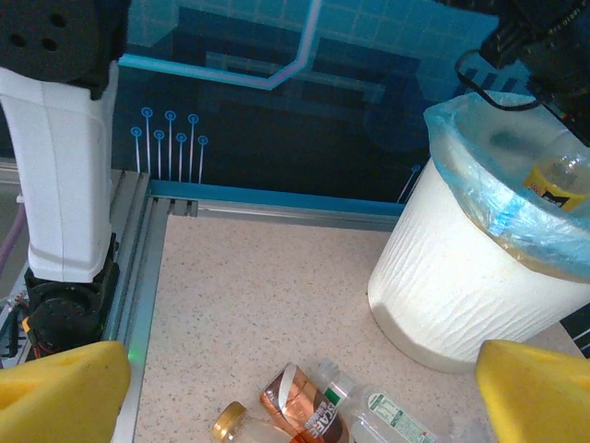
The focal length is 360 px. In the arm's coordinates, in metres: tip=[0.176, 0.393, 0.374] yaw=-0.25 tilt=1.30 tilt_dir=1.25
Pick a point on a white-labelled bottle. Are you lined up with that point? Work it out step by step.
White-labelled bottle: pixel (387, 425)
Spot straight below the gripper: below the picture
Gap right in the picture ≈ 0.178 m
Gap up in the picture ≈ 0.097 m
Picture right, in the arm's axes = (cos(yaw), sin(yaw)) = (cos(-0.25), sin(-0.25)) = (0.969, -0.247)
Picture up, in the arm's axes = (-sin(yaw), cos(yaw)) = (0.247, 0.969)
Move = gap right * picture right + gap up * picture up = 0.178 * (0.969, -0.247) + 0.097 * (0.247, 0.969) = (0.196, 0.050) m
Goal = tip + move = (0.176, 0.393) + (0.196, 0.050) = (0.372, 0.443) m
Length of the move = sqrt(0.196^2 + 0.050^2) = 0.202 m
Lined up (within 0.02 m)? 0.202 >= 0.02, so no
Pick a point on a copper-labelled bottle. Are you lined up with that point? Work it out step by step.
Copper-labelled bottle: pixel (300, 401)
Spot straight below the gripper: below the picture
Gap right in the picture ≈ 0.081 m
Gap up in the picture ≈ 0.112 m
Picture right, in the arm's axes = (cos(yaw), sin(yaw)) = (cos(-0.25), sin(-0.25)) = (0.969, -0.247)
Picture up, in the arm's axes = (-sin(yaw), cos(yaw)) = (0.247, 0.969)
Move = gap right * picture right + gap up * picture up = 0.081 * (0.969, -0.247) + 0.112 * (0.247, 0.969) = (0.106, 0.089) m
Goal = tip + move = (0.176, 0.393) + (0.106, 0.089) = (0.282, 0.482) m
Length of the move = sqrt(0.106^2 + 0.089^2) = 0.138 m
Lined up (within 0.02 m)? 0.138 >= 0.02, so no
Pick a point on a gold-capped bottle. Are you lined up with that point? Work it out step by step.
Gold-capped bottle: pixel (230, 425)
Spot straight below the gripper: below the picture
Gap right in the picture ≈ 0.012 m
Gap up in the picture ≈ 0.090 m
Picture right, in the arm's axes = (cos(yaw), sin(yaw)) = (cos(-0.25), sin(-0.25)) = (0.969, -0.247)
Picture up, in the arm's axes = (-sin(yaw), cos(yaw)) = (0.247, 0.969)
Move = gap right * picture right + gap up * picture up = 0.012 * (0.969, -0.247) + 0.090 * (0.247, 0.969) = (0.034, 0.084) m
Goal = tip + move = (0.176, 0.393) + (0.034, 0.084) = (0.210, 0.477) m
Length of the move = sqrt(0.034^2 + 0.084^2) = 0.091 m
Lined up (within 0.02 m)? 0.091 >= 0.02, so no
